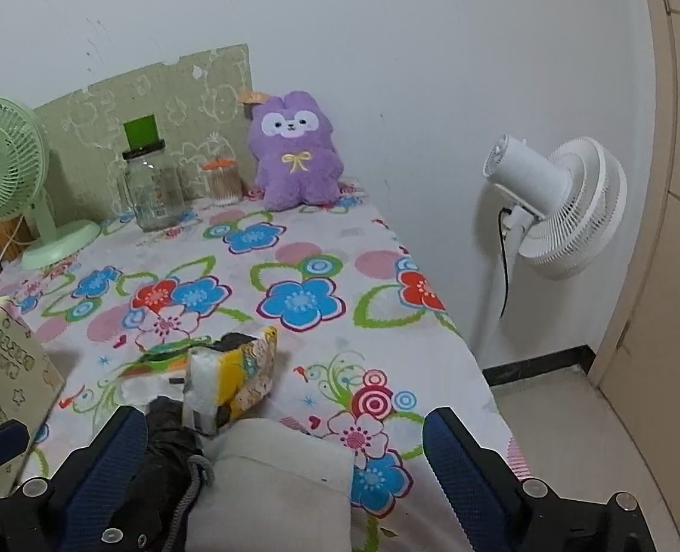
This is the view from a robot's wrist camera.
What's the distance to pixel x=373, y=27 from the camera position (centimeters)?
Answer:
The depth is 56.3 cm.
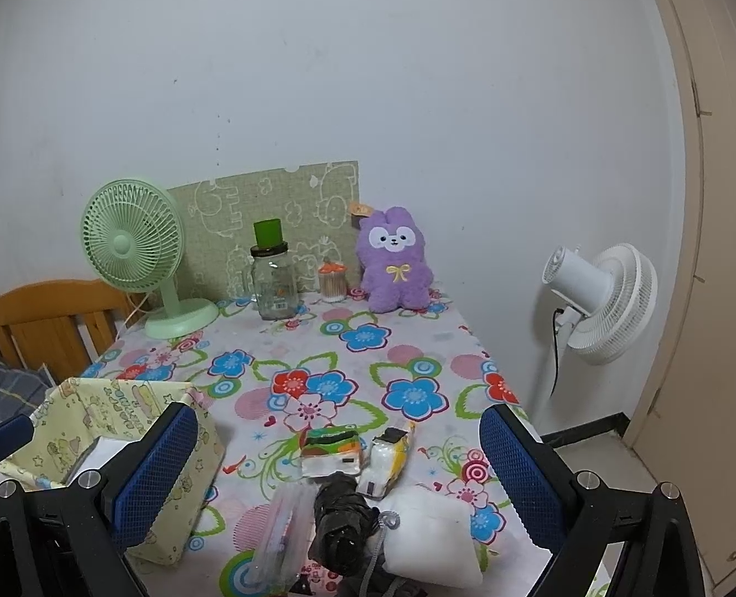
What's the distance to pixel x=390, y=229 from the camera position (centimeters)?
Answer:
The depth is 66.6 cm.
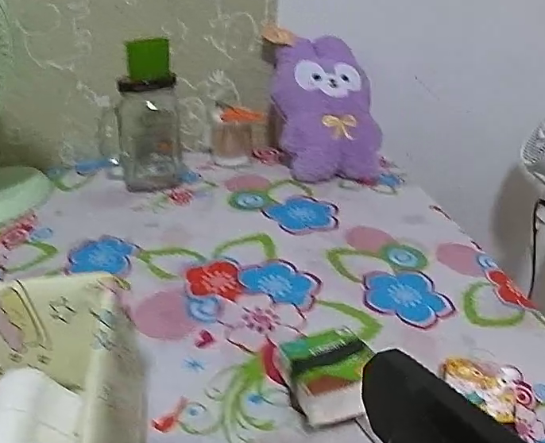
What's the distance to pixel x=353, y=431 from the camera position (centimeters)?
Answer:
The depth is 27.7 cm.
